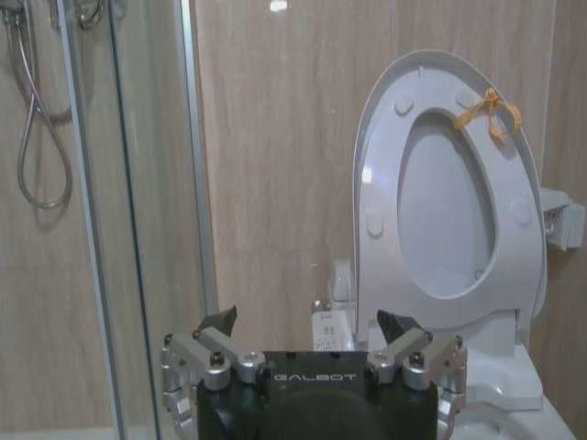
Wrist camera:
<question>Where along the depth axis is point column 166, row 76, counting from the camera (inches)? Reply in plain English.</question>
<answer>From where the picture was taken, point column 166, row 76 is about 32.0 in away.</answer>
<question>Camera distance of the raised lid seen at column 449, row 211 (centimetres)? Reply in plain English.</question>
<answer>The raised lid seen at column 449, row 211 sits 65.6 cm from the camera.</answer>
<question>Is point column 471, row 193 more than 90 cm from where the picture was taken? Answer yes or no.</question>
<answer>No.</answer>
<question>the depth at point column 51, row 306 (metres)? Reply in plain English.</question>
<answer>The estimated depth of point column 51, row 306 from the camera is 0.984 m.</answer>
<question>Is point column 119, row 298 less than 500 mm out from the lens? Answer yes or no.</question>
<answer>No.</answer>
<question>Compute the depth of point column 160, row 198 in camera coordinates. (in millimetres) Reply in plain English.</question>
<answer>In this image, the depth of point column 160, row 198 is roughly 758 mm.</answer>
